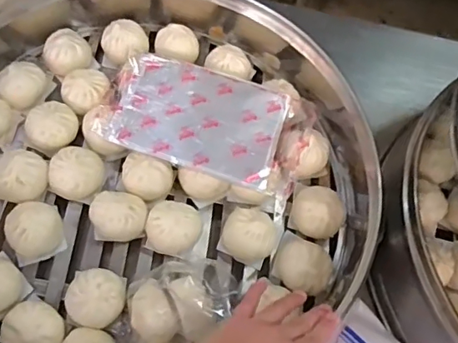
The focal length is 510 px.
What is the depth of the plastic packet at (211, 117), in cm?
64.6
